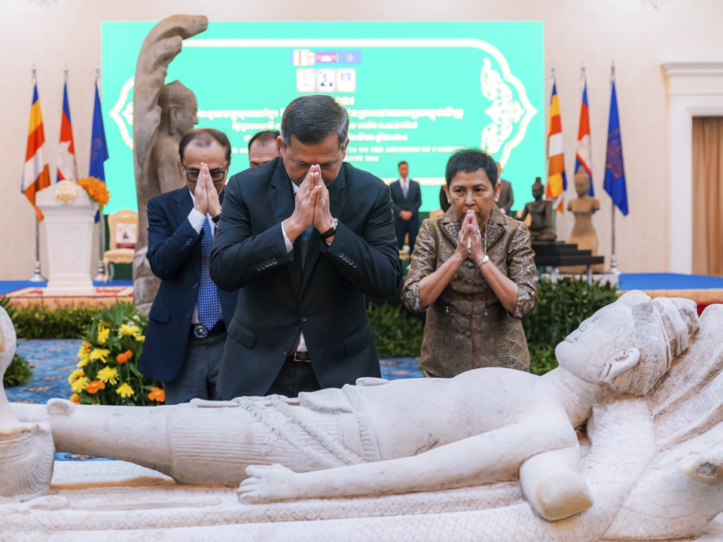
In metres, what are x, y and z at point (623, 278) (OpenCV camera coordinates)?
(3.65, 0.10, 10.53)

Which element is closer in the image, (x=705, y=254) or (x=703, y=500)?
(x=703, y=500)

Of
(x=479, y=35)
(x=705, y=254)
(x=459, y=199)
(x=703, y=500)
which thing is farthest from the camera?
(x=705, y=254)

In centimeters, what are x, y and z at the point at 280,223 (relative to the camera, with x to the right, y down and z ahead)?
(-18, -11, 168)

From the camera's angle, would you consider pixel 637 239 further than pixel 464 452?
Yes

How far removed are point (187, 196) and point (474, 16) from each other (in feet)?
33.6

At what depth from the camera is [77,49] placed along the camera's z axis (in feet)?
36.9

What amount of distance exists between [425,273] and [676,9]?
1150 centimetres

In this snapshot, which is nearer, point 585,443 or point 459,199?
point 585,443

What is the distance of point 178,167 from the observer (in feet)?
14.6

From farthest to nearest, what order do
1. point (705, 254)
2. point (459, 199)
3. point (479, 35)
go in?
point (705, 254)
point (479, 35)
point (459, 199)

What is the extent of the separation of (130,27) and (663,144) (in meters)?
8.33

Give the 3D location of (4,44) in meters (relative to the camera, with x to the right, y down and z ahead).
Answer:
(-5.41, -3.42, 11.18)

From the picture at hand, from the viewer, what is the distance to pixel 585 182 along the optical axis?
10.1 metres

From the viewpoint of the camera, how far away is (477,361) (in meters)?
2.21

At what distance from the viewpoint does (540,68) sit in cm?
1112

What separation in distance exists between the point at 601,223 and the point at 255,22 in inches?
242

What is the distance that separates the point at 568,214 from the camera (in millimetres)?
11914

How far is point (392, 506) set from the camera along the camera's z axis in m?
1.44

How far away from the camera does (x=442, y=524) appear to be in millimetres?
1392

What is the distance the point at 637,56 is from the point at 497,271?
11.0 meters

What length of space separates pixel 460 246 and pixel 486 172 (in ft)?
0.75

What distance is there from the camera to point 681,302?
5.49 ft
